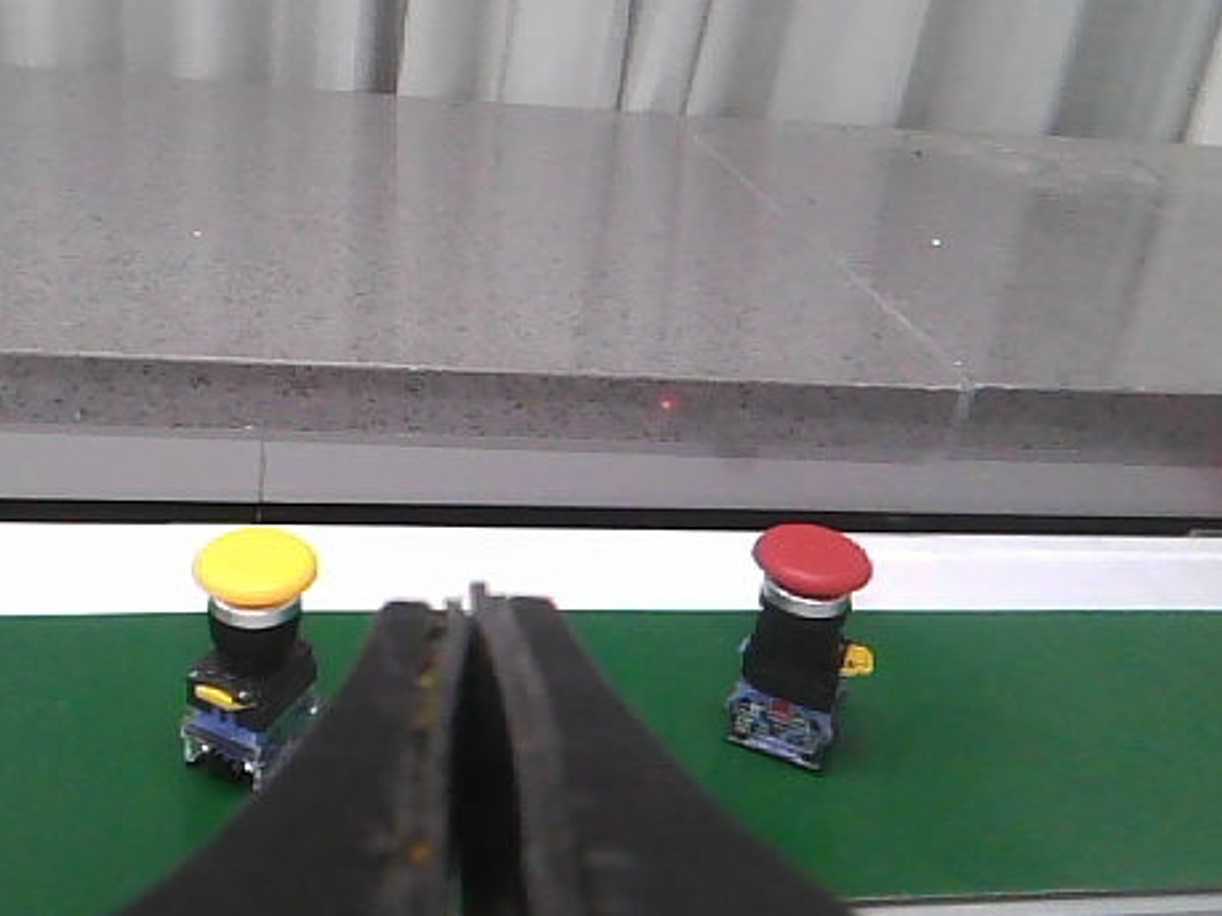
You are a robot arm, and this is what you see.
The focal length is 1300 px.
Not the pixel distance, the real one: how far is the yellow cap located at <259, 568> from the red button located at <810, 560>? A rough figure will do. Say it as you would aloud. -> eighteen centimetres
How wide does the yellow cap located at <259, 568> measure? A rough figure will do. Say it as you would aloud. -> four centimetres
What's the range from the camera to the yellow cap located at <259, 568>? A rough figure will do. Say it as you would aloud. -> forty centimetres
